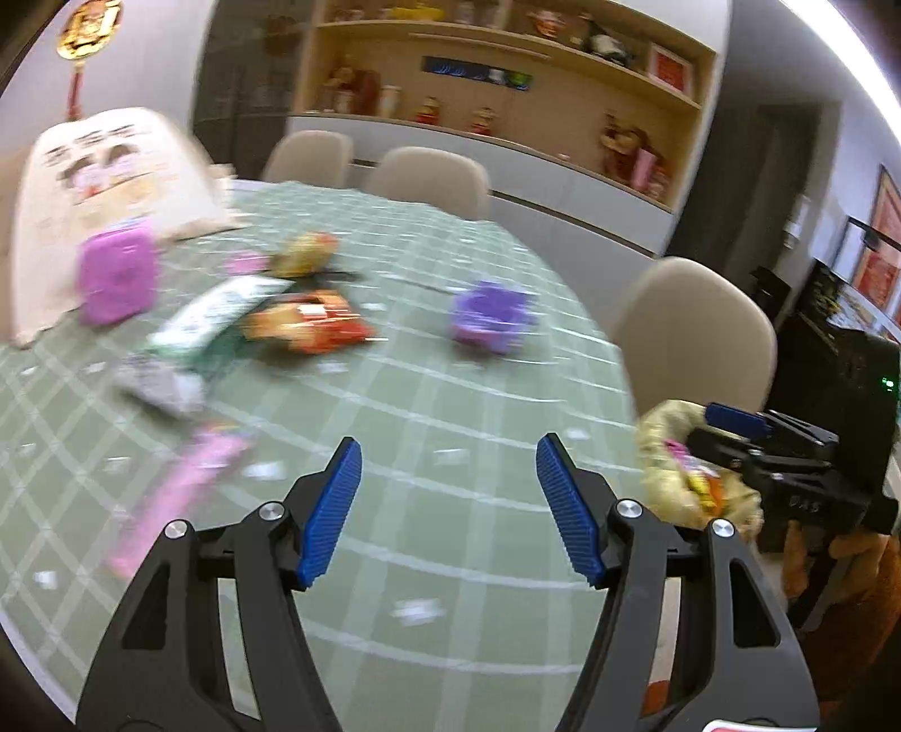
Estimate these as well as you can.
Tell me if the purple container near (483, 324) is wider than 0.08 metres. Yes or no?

No

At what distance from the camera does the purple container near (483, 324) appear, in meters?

It's roughly 0.285 metres from the lens.

